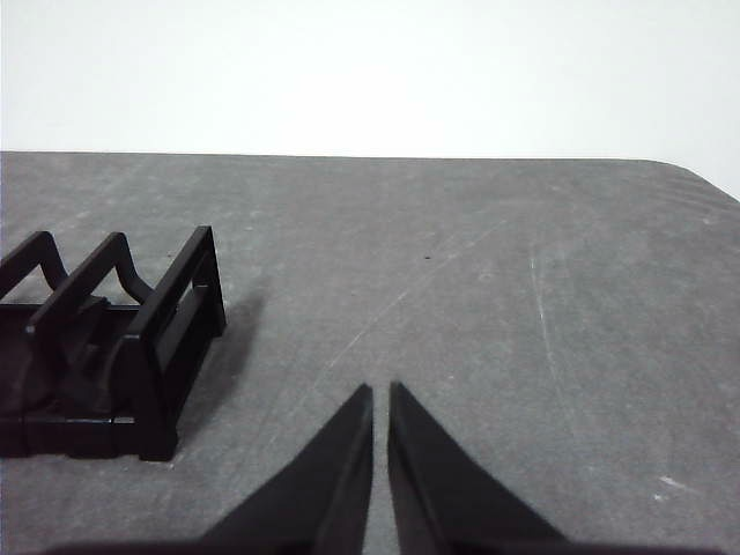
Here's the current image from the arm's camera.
Distance from the spot at (313, 493) to the spot at (311, 280) (cm)? Round it.
Answer:
36 cm
distance from camera to the spot at (239, 323) (cm)? Round it.
Answer:
38 cm
checking depth order, the spot at (311, 280) or the spot at (461, 72) nearer the camera?
Answer:
The spot at (311, 280)
distance from the spot at (501, 332) to the spot at (461, 72) (cm)? Round it.
Answer:
42 cm
Say whether the spot at (570, 59) is located less than 30 cm from the camera that shot this. Answer yes or no.
Answer:
No
